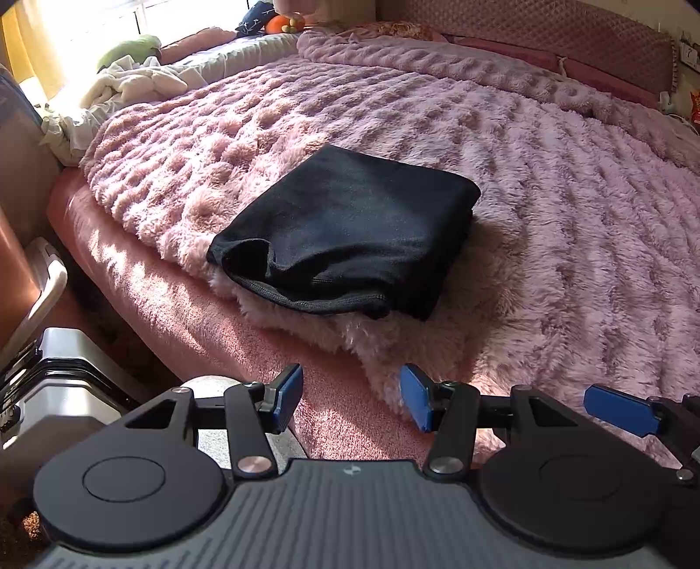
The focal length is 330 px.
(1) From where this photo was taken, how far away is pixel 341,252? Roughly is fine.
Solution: The camera is 0.31 m from pixel 341,252.
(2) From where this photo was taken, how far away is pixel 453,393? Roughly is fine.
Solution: The camera is 0.09 m from pixel 453,393.
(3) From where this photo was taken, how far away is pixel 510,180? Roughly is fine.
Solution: The camera is 0.40 m from pixel 510,180.
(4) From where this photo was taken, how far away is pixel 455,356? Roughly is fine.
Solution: The camera is 0.24 m from pixel 455,356.
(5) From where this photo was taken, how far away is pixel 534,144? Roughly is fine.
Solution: The camera is 0.48 m from pixel 534,144.
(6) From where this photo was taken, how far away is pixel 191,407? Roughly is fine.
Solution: The camera is 0.08 m from pixel 191,407.
